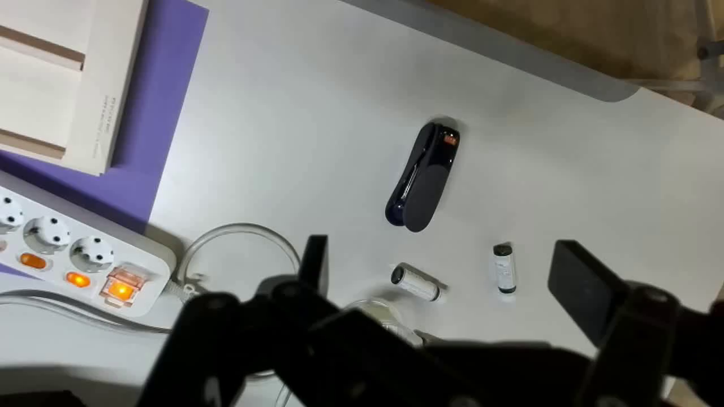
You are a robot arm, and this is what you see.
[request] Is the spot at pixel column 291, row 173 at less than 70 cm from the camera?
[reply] Yes
